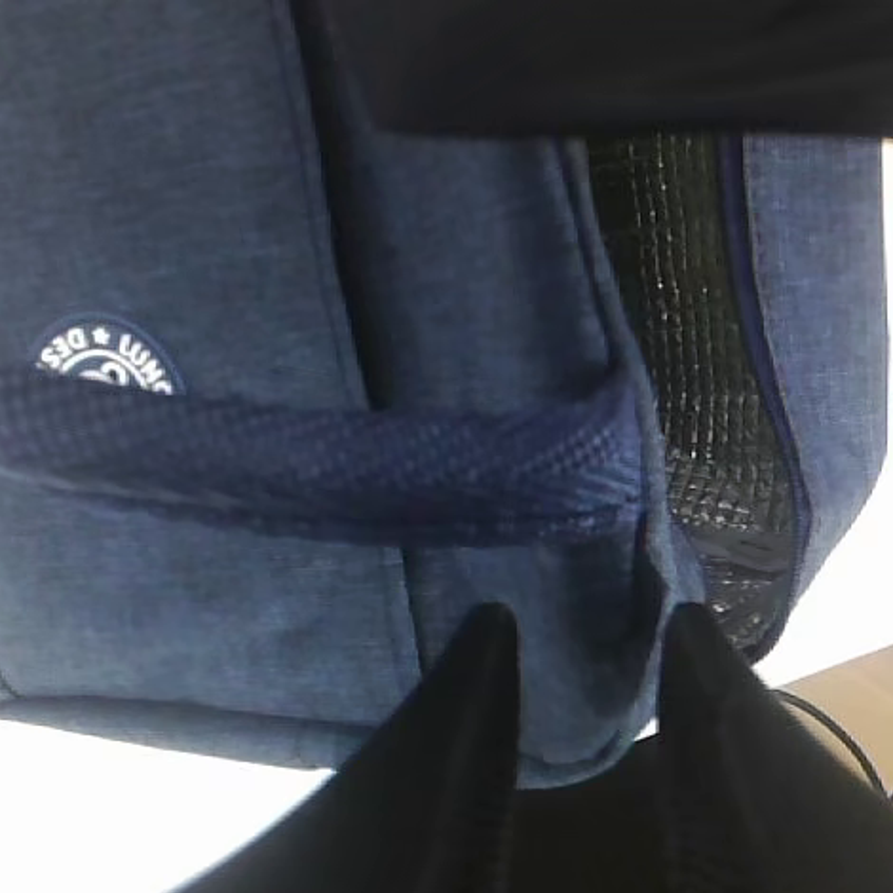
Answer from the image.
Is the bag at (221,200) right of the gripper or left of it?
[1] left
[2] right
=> 1
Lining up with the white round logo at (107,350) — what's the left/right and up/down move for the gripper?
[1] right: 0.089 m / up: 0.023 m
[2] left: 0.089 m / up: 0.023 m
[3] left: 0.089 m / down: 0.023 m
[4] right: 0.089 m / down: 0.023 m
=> 2
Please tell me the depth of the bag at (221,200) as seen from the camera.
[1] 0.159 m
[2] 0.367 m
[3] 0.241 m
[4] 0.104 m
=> 1
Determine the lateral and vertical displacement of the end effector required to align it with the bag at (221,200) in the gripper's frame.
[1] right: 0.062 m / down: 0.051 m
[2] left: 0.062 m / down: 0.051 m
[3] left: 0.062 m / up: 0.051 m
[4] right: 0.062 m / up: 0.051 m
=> 3
